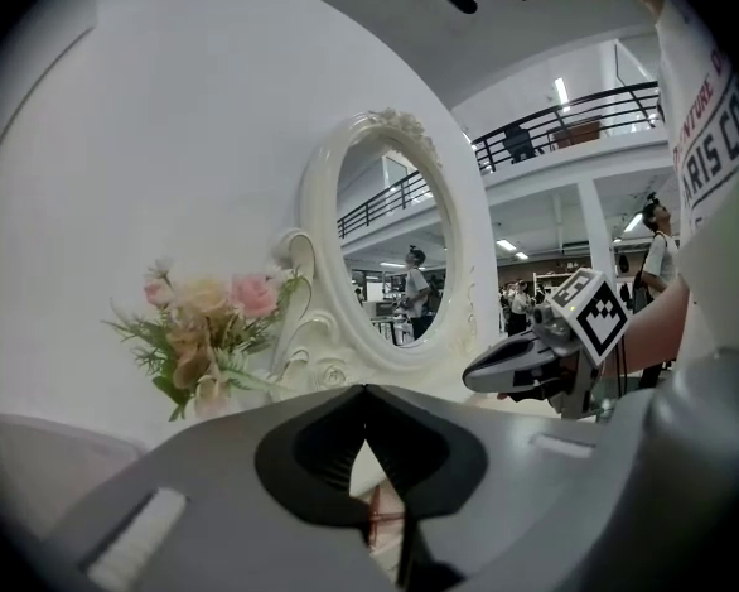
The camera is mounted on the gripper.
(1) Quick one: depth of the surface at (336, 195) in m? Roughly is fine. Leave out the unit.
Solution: 0.30
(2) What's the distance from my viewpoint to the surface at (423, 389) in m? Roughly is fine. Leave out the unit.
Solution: 0.43
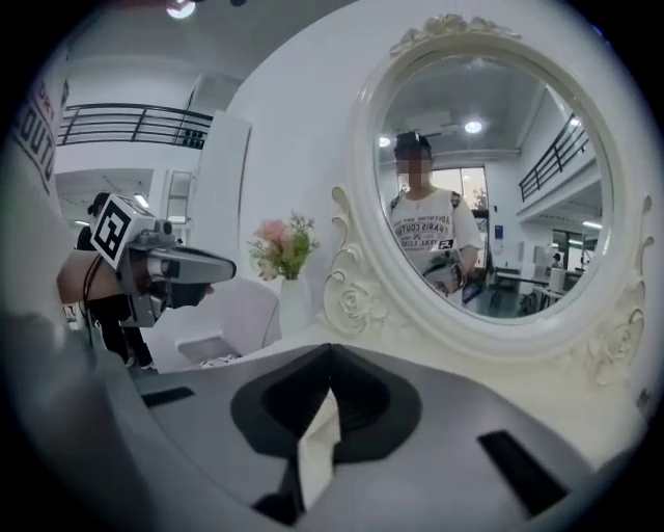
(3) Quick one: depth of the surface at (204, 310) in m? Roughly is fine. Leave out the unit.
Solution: 0.69
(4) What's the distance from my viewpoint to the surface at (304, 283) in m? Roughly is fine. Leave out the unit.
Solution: 0.39
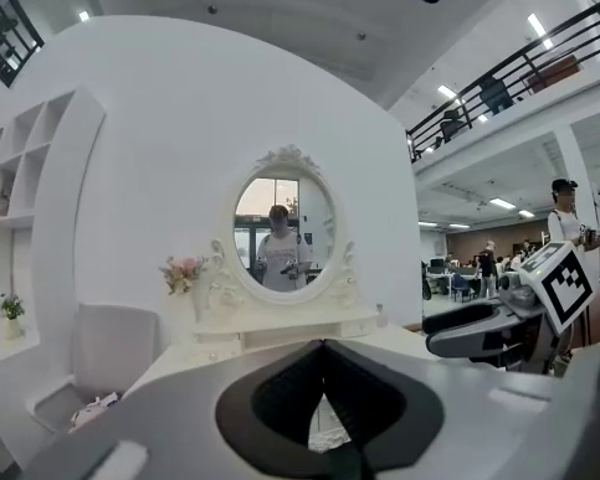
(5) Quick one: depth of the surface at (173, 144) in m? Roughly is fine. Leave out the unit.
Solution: 0.75
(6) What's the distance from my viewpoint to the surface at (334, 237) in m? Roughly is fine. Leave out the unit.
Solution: 0.86
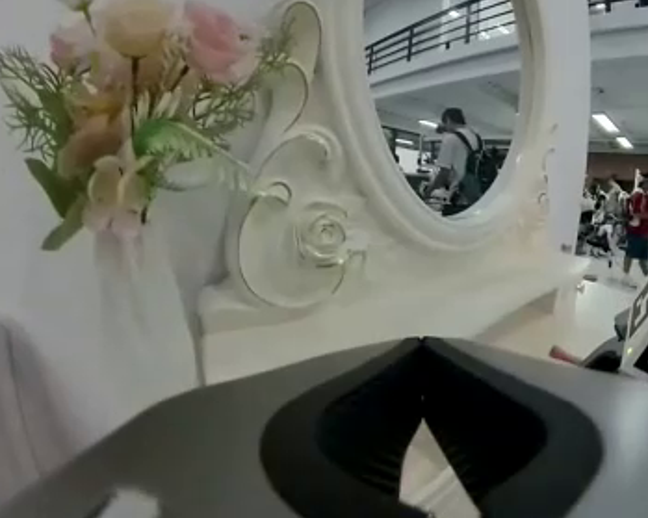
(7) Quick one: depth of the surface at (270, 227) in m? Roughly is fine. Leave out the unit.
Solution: 0.27
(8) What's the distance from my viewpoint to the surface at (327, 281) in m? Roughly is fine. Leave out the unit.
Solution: 0.32
